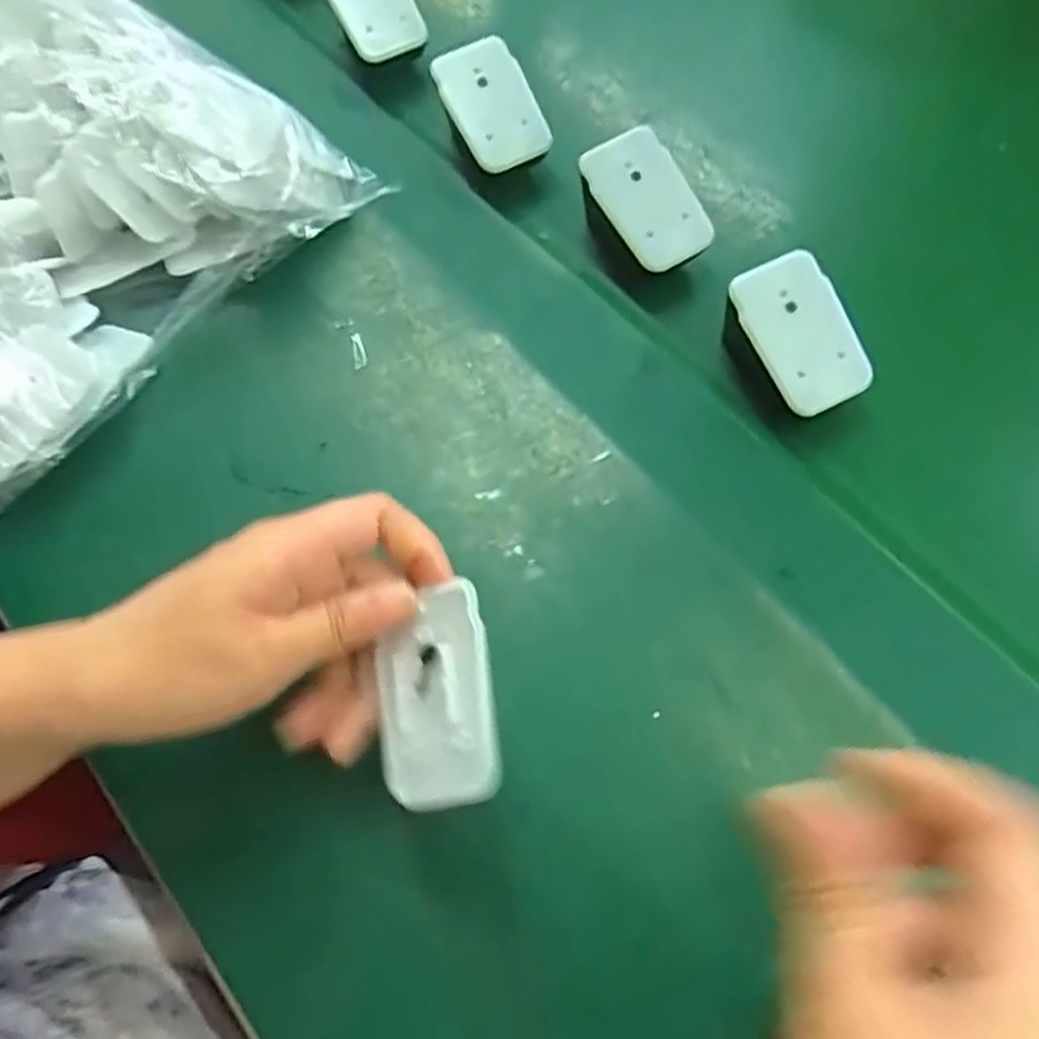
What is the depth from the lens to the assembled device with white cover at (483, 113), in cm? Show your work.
Edge pixels: (462, 46), (519, 166)
Actual size across the line of sight ≈ 6.9 cm
Size in pixels = √((519 − 462)² + (166 − 46)²) = 133 px
Focal length ≈ 780 px
Depth = focal length × actual size ÷ size in pixels = 780 × 6.9 ÷ 133 = 40.5 cm
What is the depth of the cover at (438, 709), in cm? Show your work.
Edge pixels: (423, 590), (448, 809)
Actual size across the line of sight ≈ 7.2 cm
Size in pixels = √((448 − 423)² + (809 − 590)²) = 220 px
Depth = focal length × actual size ÷ size in pixels = 780 × 7.2 ÷ 220 = 25.5 cm
